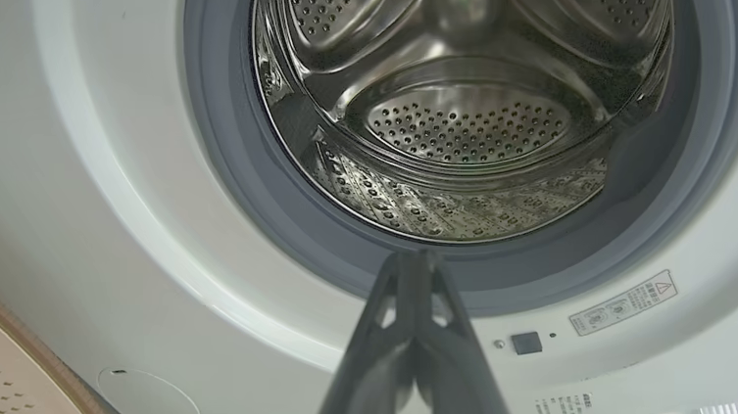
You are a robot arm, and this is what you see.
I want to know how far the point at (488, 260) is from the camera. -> Approximately 39.5 centimetres.
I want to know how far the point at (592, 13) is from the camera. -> Approximately 58.9 centimetres.
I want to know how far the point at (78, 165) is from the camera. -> Approximately 35.5 centimetres.
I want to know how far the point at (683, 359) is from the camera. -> Approximately 33.7 centimetres.
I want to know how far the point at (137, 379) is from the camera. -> Approximately 49.4 centimetres.
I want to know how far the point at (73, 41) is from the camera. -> Approximately 32.6 centimetres.
